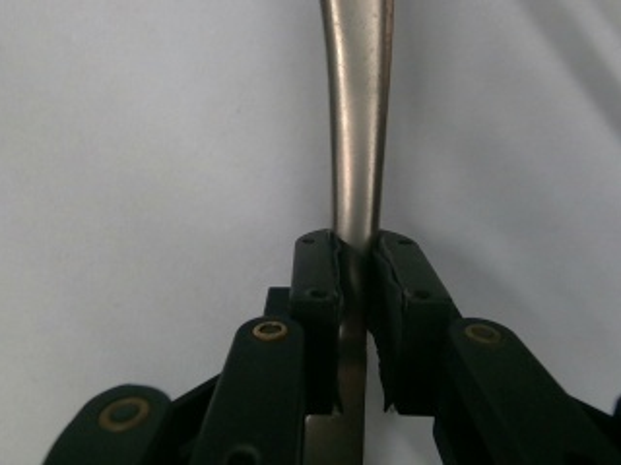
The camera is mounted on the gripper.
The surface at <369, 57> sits 86 mm from the camera.
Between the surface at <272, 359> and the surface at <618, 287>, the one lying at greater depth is the surface at <618, 287>.
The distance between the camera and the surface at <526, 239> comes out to 121 mm.
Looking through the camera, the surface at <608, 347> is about 122 mm away.
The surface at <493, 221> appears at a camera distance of 120 mm.
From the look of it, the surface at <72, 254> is 124 mm from the camera.
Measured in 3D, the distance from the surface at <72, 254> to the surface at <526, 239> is 133 mm.
